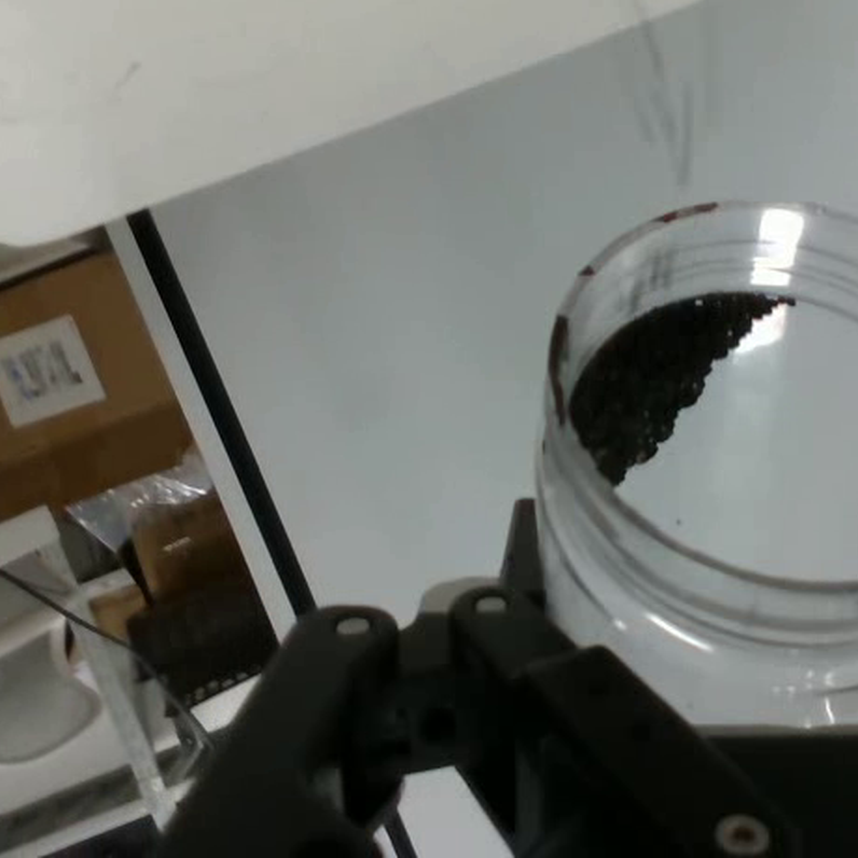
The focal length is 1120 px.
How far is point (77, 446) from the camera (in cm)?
116.0
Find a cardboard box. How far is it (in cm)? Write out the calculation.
Position in the image: (58, 390)
Endpoints: (16, 285), (94, 493)
Span in the image = sqrt((94 - 16)**2 + (493 - 285)**2) = 222 px
True span ~ 22.4 cm
Depth = focal length * true span / span in the image = 1120 * 22.4 / 222 = 113.0 cm
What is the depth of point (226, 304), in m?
1.052
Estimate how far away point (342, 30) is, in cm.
50.3
